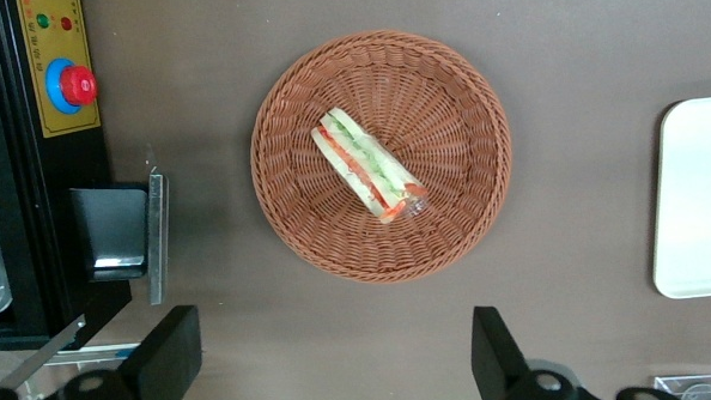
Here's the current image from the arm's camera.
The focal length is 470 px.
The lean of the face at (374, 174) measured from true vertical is 46 deg.
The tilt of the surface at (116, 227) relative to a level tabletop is 6 deg.
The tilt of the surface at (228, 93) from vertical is 90 deg.
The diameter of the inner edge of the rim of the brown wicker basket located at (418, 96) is 27 cm.
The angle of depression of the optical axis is 71 deg.
